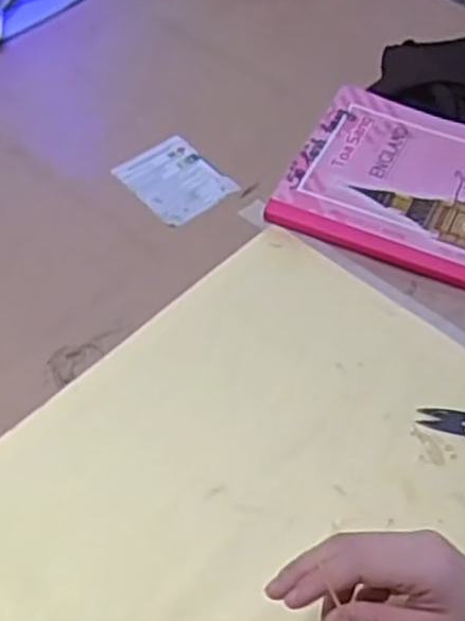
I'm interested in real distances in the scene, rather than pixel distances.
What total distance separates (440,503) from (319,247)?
0.234 m

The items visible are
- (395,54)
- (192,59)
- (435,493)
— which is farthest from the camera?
(192,59)

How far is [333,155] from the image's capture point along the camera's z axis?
0.692 meters

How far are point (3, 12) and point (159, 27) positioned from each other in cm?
14.9

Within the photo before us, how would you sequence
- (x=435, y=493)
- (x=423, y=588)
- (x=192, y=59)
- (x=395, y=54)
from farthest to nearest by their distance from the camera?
(x=192, y=59), (x=395, y=54), (x=435, y=493), (x=423, y=588)

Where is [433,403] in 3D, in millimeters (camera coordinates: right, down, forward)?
(141, 65, 557)

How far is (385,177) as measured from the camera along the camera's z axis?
2.225ft

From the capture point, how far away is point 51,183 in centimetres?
71.2

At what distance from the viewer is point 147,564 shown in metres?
0.488

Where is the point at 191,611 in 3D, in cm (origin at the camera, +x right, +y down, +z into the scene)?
(-2.5, 18.0, 47.3)

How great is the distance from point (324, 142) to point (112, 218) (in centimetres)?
19.0

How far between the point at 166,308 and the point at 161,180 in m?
0.134

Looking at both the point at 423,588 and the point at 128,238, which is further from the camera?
the point at 128,238

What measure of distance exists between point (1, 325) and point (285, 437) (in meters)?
0.231

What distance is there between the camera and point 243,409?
1.828 feet

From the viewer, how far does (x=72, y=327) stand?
610 mm

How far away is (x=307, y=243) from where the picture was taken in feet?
2.147

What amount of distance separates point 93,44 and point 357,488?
0.548m

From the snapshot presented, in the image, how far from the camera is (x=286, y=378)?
0.576 metres

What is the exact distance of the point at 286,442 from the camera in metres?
0.542

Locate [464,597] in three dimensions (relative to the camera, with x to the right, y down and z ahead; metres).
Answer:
(0.121, 0.149, 0.404)

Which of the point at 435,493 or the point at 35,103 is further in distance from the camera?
the point at 35,103
